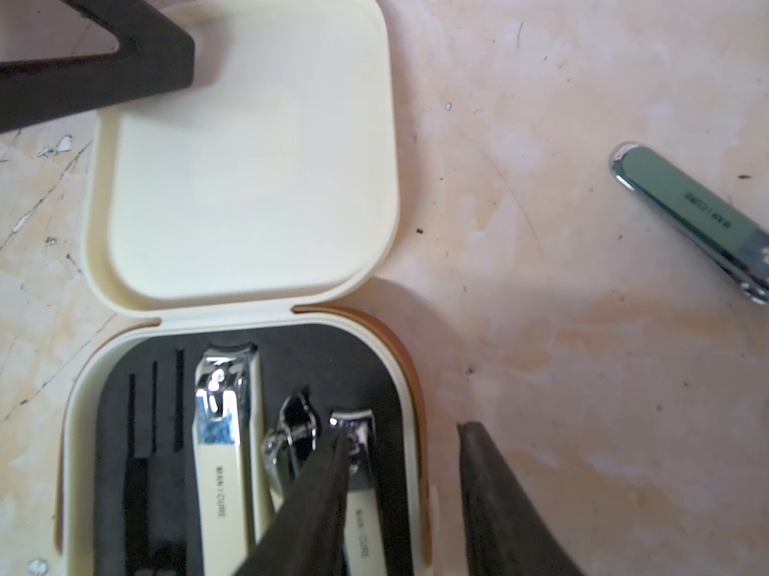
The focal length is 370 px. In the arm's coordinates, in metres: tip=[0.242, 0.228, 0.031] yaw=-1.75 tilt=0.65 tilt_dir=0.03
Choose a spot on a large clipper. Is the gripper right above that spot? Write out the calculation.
Large clipper: pixel (224, 436)
Spot straight below the gripper: (403, 448)
Error right in the image ≈ -0.051 m
Error up in the image ≈ 0.002 m
Image right, in the arm's axes = (cos(yaw), sin(yaw)) = (cos(-1.75), sin(-1.75)) = (-0.178, -0.984)
Image up, in the arm's axes = (-sin(yaw), cos(yaw)) = (0.984, -0.178)
Move = error right · image right + error up · image up = -0.051 · (-0.178, -0.984) + 0.002 · (0.984, -0.178) = (0.011, 0.050) m
New position = tip + move = (0.242, 0.228) + (0.011, 0.050) = (0.253, 0.278) m
Distance to move = √(0.011² + 0.050²) = 0.051 m
Lined up (within 0.02 m)? 0.051 ≥ 0.02, so no
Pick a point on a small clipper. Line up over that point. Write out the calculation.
Small clipper: pixel (364, 516)
Spot straight below the gripper: (403, 448)
Error right in the image ≈ -0.011 m
Error up in the image ≈ -0.017 m
Image right, in the arm's axes = (cos(yaw), sin(yaw)) = (cos(-1.75), sin(-1.75)) = (-0.178, -0.984)
Image up, in the arm's axes = (-sin(yaw), cos(yaw)) = (0.984, -0.178)
Move = error right · image right + error up · image up = -0.011 · (-0.178, -0.984) + (-0.017) · (0.984, -0.178) = (-0.015, 0.014) m
New position = tip + move = (0.242, 0.228) + (-0.015, 0.014) = (0.227, 0.242) m
Distance to move = √((-0.015)² + 0.014²) = 0.021 m
Lined up before the move (within 0.02 m)? 0.021 ≥ 0.02, so no
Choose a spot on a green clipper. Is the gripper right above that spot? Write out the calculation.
Green clipper: pixel (709, 219)
Spot straight below the gripper: (403, 448)
Error right in the image ≈ 0.088 m
Error up in the image ≈ 0.060 m
Image right, in the arm's axes = (cos(yaw), sin(yaw)) = (cos(-1.75), sin(-1.75)) = (-0.178, -0.984)
Image up, in the arm's axes = (-sin(yaw), cos(yaw)) = (0.984, -0.178)
Move = error right · image right + error up · image up = 0.088 · (-0.178, -0.984) + 0.060 · (0.984, -0.178) = (0.043, -0.097) m
New position = tip + move = (0.242, 0.228) + (0.043, -0.097) = (0.285, 0.131) m
Distance to move = √(0.043² + (-0.097)²) = 0.106 m
Lined up (within 0.02 m)? 0.106 ≥ 0.02, so no
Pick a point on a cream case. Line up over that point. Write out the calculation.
Cream case: pixel (75, 436)
Spot straight below the gripper: (403, 448)
Error right in the image ≈ -0.103 m
Error up in the image ≈ -0.001 m
Image right, in the arm's axes = (cos(yaw), sin(yaw)) = (cos(-1.75), sin(-1.75)) = (-0.178, -0.984)
Image up, in the arm's axes = (-sin(yaw), cos(yaw)) = (0.984, -0.178)
Move = error right · image right + error up · image up = -0.103 · (-0.178, -0.984) + (-0.001) · (0.984, -0.178) = (0.017, 0.102) m
New position = tip + move = (0.242, 0.228) + (0.017, 0.102) = (0.259, 0.330) m
Distance to move = √(0.017² + 0.102²) = 0.103 m
Lined up before the move (within 0.02 m)? 0.103 ≥ 0.02, so no
